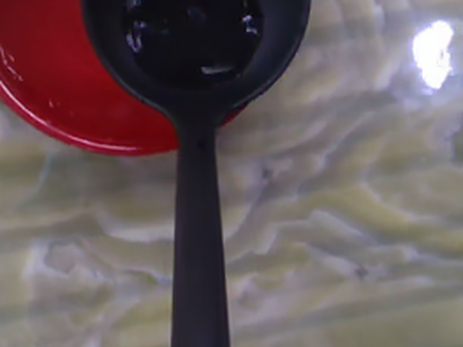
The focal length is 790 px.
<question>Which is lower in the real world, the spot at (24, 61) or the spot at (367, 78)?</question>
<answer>The spot at (367, 78)</answer>
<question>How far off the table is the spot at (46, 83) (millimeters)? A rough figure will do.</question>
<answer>28 millimetres</answer>
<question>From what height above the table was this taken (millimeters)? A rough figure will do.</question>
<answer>449 millimetres</answer>
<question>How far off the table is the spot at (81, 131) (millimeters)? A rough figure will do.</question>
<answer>48 millimetres</answer>
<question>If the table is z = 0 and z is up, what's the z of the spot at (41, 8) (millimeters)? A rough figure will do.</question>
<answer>17 millimetres</answer>
